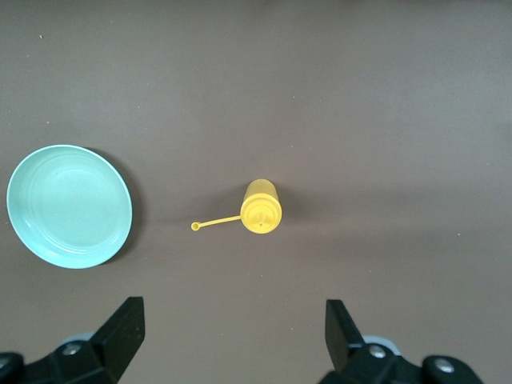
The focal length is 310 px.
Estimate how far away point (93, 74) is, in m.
0.47
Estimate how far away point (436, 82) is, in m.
0.46
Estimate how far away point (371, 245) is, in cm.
50.1
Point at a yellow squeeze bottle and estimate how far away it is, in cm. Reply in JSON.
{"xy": [260, 216], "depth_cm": 34.4}
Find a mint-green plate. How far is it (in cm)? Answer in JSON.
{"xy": [70, 203], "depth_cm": 50.0}
